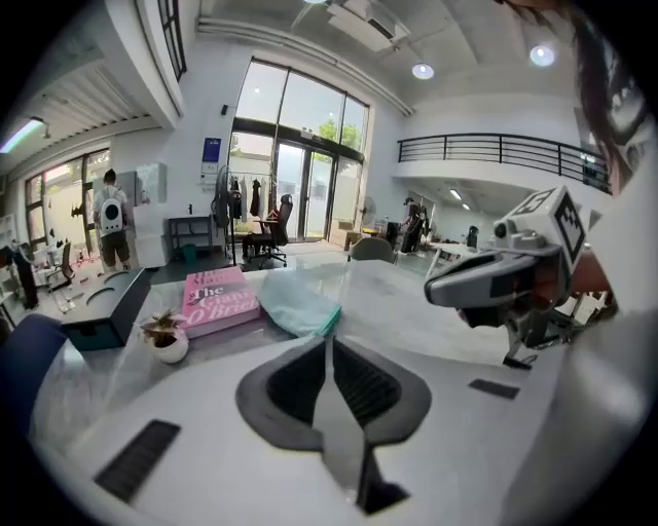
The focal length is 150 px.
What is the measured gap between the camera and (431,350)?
0.254 m

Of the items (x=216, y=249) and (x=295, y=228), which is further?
(x=295, y=228)

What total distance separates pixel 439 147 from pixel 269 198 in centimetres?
467.6

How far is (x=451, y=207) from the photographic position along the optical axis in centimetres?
453.2

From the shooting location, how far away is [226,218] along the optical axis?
2187mm

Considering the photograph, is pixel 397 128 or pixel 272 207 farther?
pixel 397 128

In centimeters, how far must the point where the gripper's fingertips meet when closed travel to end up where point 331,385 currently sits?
14.5

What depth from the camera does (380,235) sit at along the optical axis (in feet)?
13.957

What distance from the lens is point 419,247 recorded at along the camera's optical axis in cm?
437.6

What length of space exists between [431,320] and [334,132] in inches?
177.32

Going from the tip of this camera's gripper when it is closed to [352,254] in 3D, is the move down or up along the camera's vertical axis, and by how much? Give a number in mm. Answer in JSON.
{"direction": "up", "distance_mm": 116}

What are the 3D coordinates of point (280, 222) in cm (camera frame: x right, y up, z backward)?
(-75.9, 60.0, -231.0)

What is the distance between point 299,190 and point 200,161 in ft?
7.018

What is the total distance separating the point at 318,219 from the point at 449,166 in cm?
381.4

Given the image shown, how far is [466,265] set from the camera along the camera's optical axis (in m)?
0.137

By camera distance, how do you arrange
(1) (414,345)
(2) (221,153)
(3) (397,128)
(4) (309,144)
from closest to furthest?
(1) (414,345) → (2) (221,153) → (4) (309,144) → (3) (397,128)

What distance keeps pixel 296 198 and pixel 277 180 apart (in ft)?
2.034

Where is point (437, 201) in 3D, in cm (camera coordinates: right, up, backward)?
(404.2, 220.6, -487.3)

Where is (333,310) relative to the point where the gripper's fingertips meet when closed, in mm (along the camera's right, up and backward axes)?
(2, -56, -220)

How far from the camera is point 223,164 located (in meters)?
2.196

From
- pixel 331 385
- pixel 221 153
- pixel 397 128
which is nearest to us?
pixel 331 385

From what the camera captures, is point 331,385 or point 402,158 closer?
point 331,385

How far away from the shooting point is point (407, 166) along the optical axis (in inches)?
156.62

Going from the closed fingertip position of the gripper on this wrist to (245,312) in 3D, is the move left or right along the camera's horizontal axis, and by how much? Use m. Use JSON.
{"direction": "left", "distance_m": 0.173}

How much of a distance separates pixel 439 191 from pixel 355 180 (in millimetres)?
3271

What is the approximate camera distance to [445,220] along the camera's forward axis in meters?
4.778

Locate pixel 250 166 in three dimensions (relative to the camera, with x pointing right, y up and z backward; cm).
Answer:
(-159.4, 191.1, -265.9)
